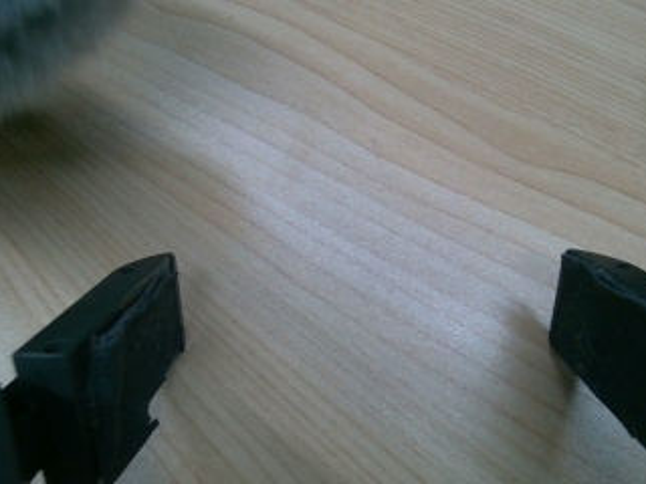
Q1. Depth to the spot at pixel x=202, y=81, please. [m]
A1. 0.141 metres.

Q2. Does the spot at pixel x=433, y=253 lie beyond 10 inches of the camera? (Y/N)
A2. N.

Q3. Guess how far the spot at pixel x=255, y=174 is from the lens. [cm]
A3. 12.3 centimetres.

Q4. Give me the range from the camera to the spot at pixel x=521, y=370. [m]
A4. 0.097 metres.

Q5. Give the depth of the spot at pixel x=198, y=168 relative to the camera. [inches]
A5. 4.9 inches.

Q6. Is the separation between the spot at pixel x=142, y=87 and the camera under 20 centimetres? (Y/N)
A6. Y.

